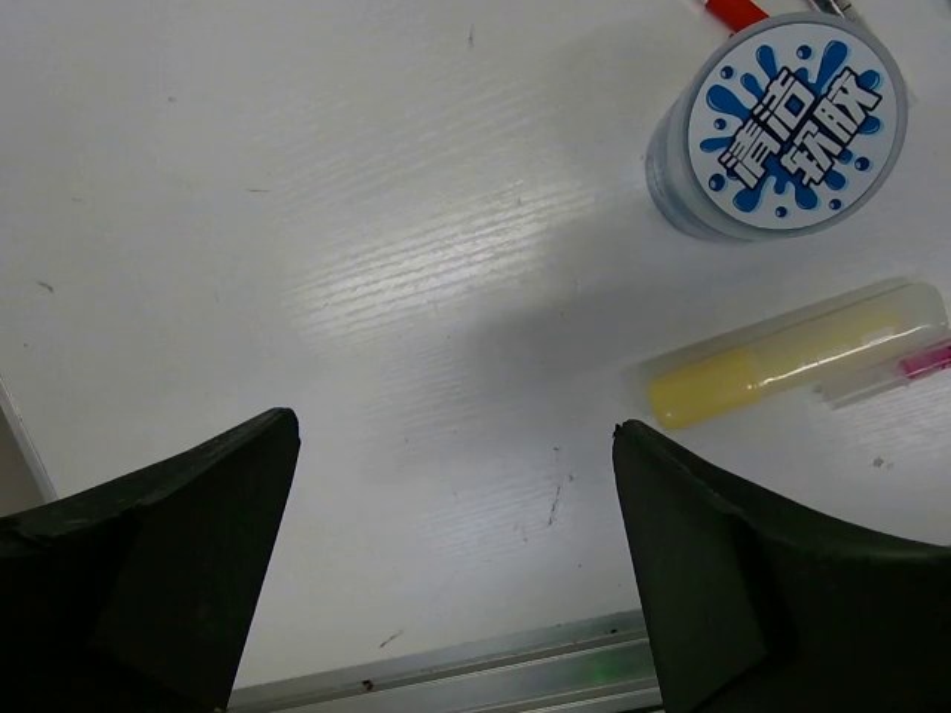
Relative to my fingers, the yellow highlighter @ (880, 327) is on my right.
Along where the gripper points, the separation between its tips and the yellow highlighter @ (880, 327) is 3.1 in.
